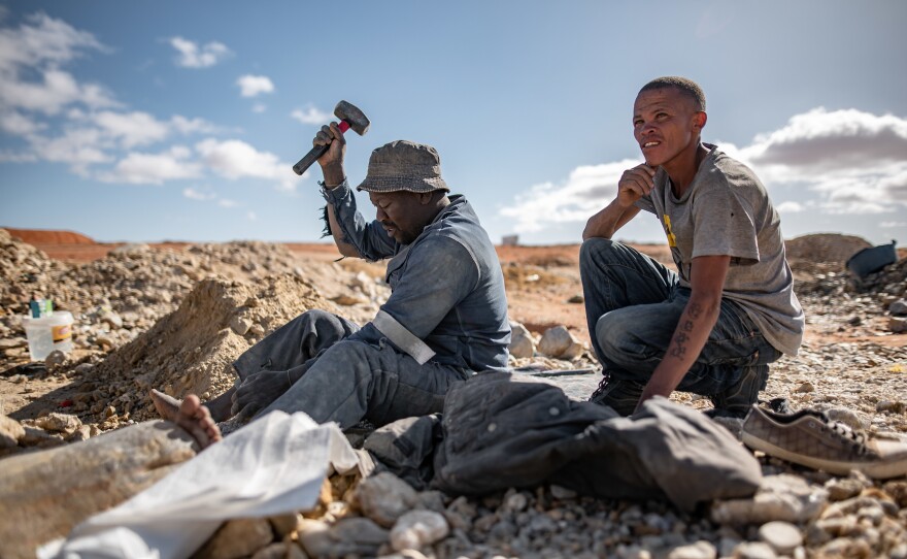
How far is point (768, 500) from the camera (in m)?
1.704
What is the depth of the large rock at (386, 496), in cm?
188.3
